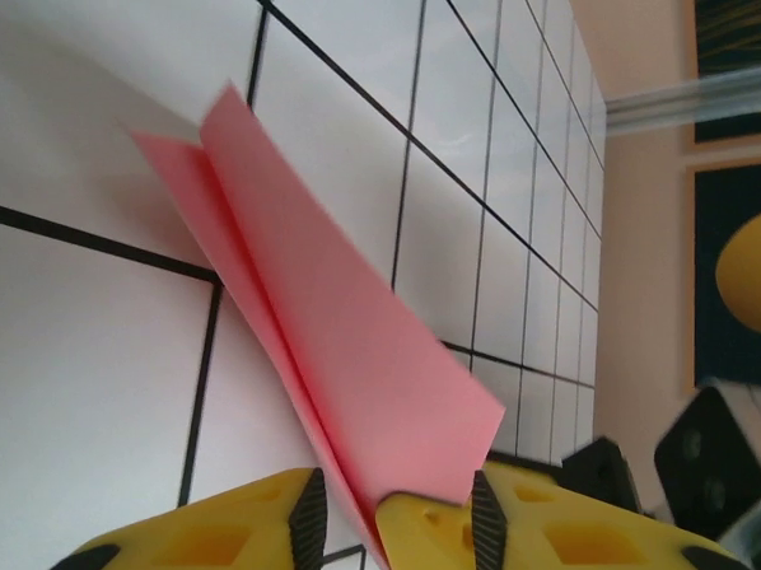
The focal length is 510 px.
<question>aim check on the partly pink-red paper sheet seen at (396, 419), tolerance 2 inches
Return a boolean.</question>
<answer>true</answer>
